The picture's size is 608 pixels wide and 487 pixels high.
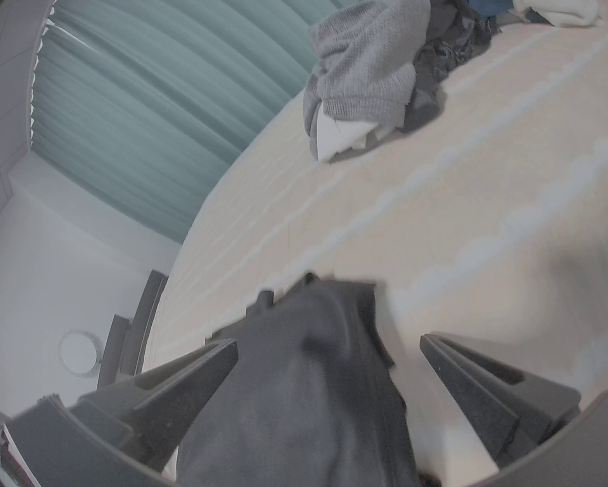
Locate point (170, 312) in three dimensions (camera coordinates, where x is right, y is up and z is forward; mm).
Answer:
(-462, -234, 612)

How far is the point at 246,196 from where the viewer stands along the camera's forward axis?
1.593ft

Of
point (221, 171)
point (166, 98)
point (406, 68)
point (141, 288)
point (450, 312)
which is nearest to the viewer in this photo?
point (450, 312)

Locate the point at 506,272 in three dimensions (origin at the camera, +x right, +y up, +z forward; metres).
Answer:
(0.097, -0.015, 0.068)

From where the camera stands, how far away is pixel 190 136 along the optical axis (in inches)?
54.17

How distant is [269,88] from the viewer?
1125 millimetres

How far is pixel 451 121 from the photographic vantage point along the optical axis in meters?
0.128

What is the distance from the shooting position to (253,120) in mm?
1304

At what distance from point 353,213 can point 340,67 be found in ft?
0.443

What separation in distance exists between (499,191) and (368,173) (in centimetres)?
11.7

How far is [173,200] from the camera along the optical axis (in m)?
1.875

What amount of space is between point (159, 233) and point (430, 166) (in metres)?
2.876

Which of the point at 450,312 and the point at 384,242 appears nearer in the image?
the point at 450,312

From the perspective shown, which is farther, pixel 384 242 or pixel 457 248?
pixel 384 242

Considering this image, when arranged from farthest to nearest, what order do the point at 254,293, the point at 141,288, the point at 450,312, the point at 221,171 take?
1. the point at 141,288
2. the point at 221,171
3. the point at 254,293
4. the point at 450,312

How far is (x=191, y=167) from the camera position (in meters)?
1.592

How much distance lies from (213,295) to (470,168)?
39.1 centimetres

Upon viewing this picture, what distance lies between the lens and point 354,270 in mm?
143

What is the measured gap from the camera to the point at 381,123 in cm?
14.7

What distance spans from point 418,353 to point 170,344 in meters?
0.607

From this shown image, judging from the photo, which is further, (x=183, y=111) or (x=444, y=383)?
(x=183, y=111)

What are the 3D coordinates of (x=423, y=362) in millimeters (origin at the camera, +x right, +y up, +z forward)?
(59, -60, 82)

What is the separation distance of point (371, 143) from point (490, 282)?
171mm
